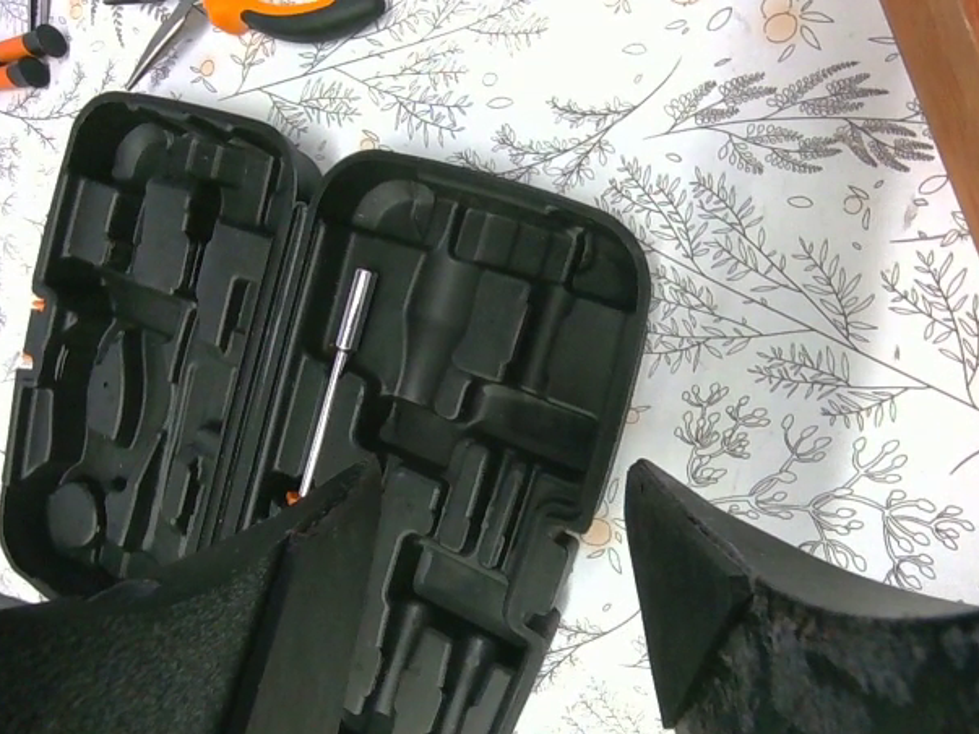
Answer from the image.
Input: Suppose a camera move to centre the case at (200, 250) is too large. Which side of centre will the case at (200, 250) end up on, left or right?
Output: right
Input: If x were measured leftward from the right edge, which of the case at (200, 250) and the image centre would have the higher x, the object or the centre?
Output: the object
